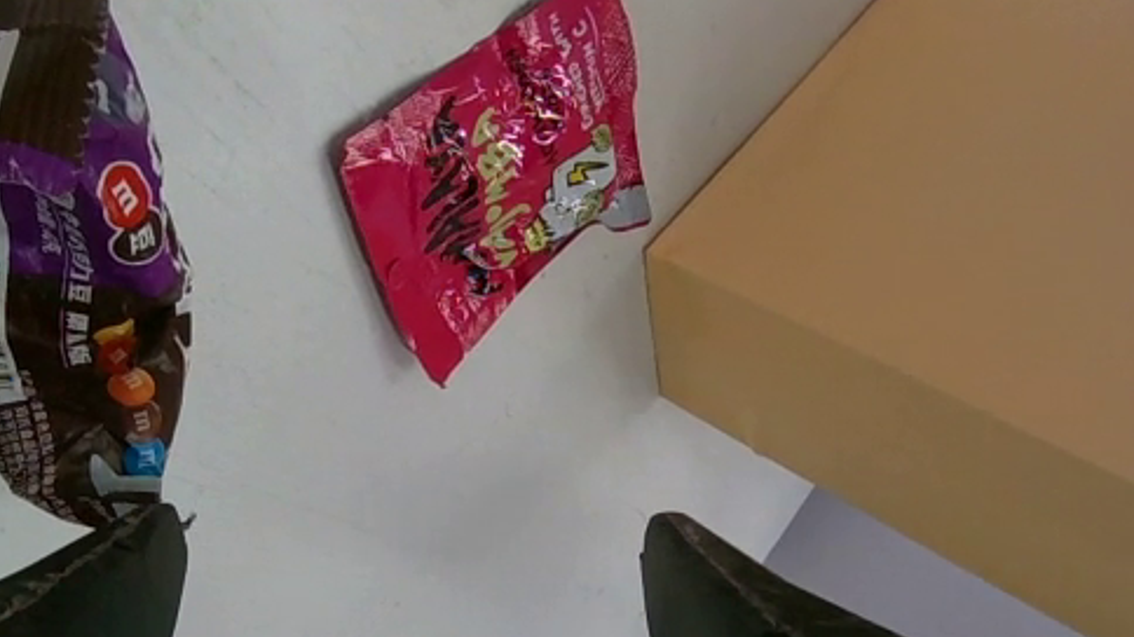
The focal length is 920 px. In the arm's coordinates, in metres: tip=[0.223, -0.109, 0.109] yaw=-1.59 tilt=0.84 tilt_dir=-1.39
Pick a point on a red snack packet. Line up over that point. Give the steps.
Red snack packet: at (509, 155)
Spot straight below the gripper: (180, 362)
Gap right in the image ~ 0.118 m
Gap up in the image ~ -0.005 m (as if seen from straight overhead; perspective puts the point's pixel above the landing spot)
Image right, in the arm's axes = (cos(yaw), sin(yaw)) = (cos(-1.59), sin(-1.59)) = (-0.019, -1.000)
Image up, in the arm's axes = (-sin(yaw), cos(yaw)) = (1.000, -0.019)
Move = gap right * image right + gap up * image up = 0.118 * (-0.019, -1.000) + (-0.005) * (1.000, -0.019) = (-0.007, -0.118) m
Target = tip + move = (0.223, -0.109) + (-0.007, -0.118) = (0.216, -0.227) m
Length of the move = sqrt((-0.007)**2 + (-0.118)**2) = 0.118 m
Lined up to begin with (within 0.02 m)? 0.118 >= 0.02, so no
